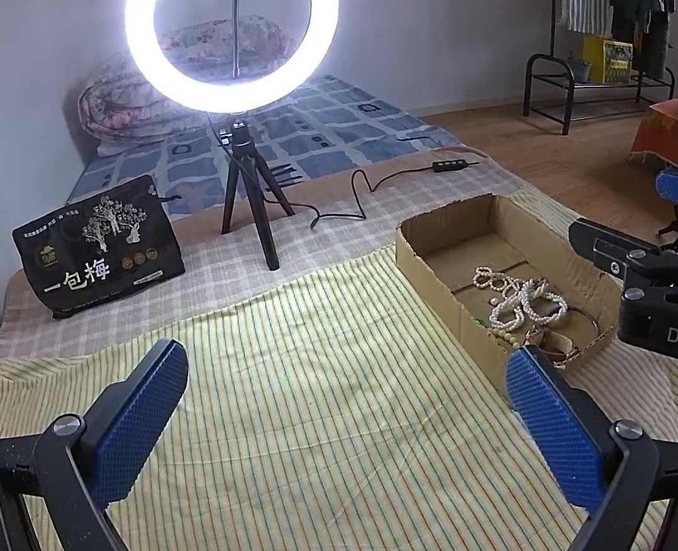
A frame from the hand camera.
How far back from the lens is the surface at column 475, row 124, in millimeters? A rough figure will do.
1795 mm
How far back from the lens is the surface at column 602, row 46, in millimeters? A rough figure will do.
1517 mm
How far back from the lens is the surface at column 70, row 13, in millimeters? A rough figure will do.
901 mm
How far back from the lens is the surface at column 529, row 222, in millimeters? A rough figure will do.
460 mm
